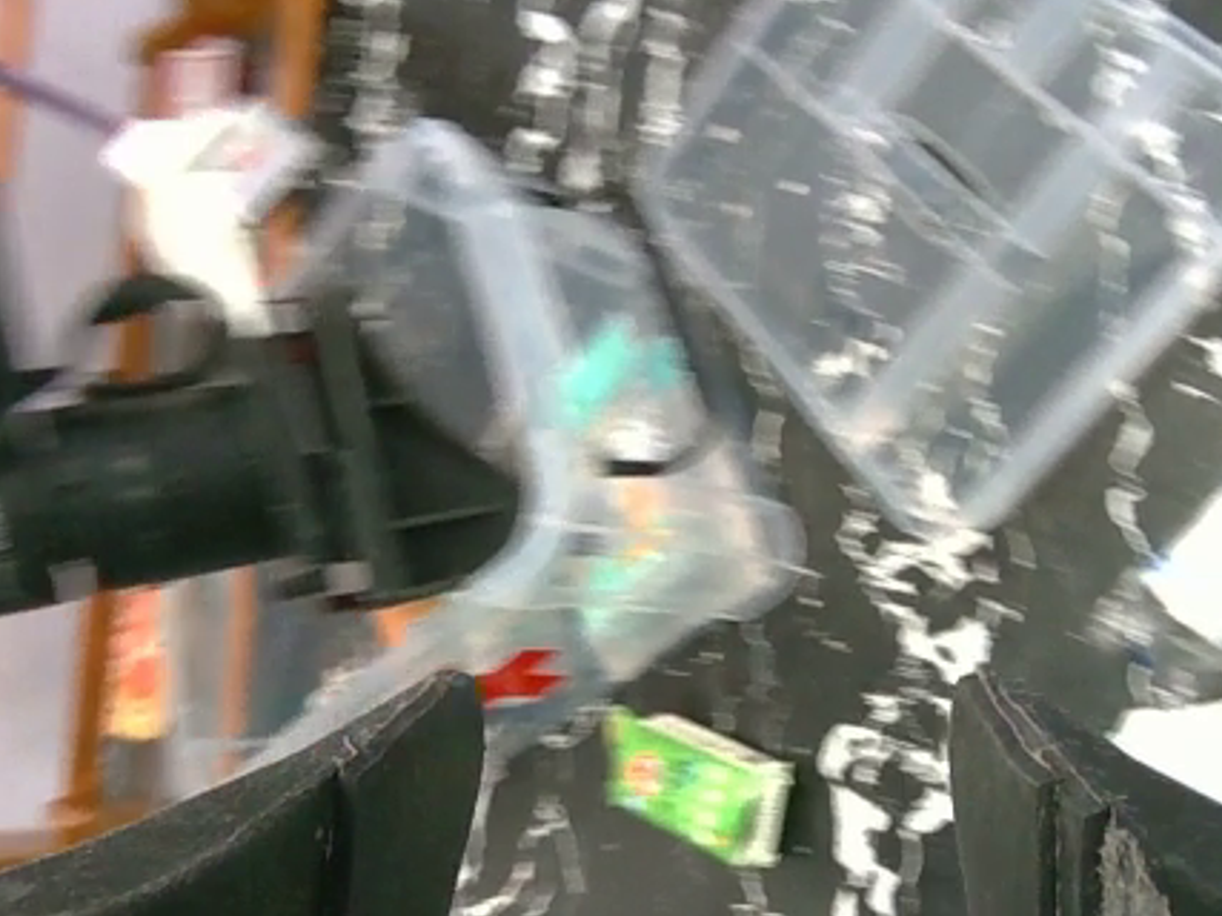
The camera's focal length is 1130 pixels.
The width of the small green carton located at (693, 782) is 3.7 centimeters.
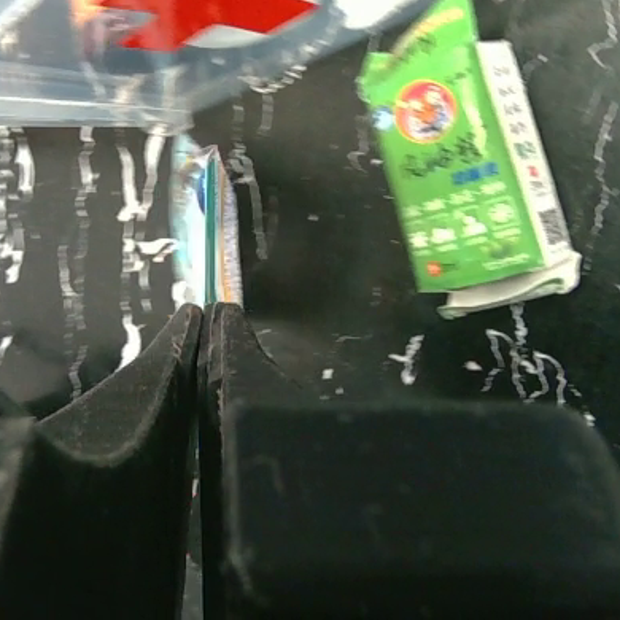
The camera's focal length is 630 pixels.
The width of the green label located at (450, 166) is 3.0 centimeters.
